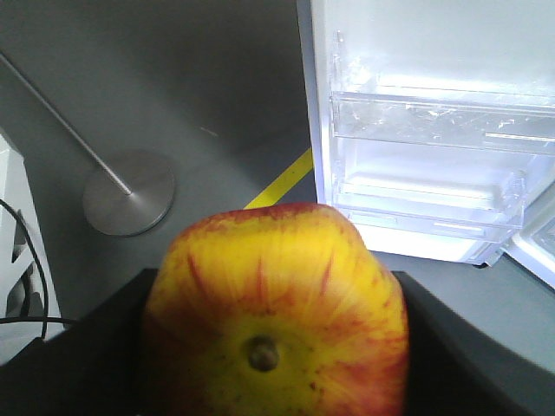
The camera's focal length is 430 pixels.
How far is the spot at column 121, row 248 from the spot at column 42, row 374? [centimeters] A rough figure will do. 122 centimeters
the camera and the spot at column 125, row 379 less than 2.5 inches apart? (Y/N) N
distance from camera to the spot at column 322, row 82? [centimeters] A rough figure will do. 49 centimeters
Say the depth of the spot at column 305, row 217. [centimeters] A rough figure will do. 10 centimeters
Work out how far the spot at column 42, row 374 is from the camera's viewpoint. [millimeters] 69 millimeters
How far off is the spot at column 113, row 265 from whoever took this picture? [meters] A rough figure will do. 1.19 meters
